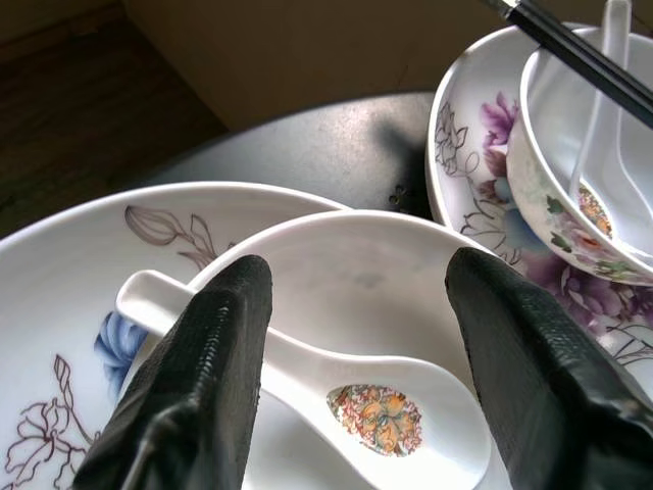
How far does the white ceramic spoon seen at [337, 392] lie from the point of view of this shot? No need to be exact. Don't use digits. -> Six inches.
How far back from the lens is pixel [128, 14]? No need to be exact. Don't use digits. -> Forty-one inches.
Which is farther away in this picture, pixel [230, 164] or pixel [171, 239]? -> Pixel [230, 164].
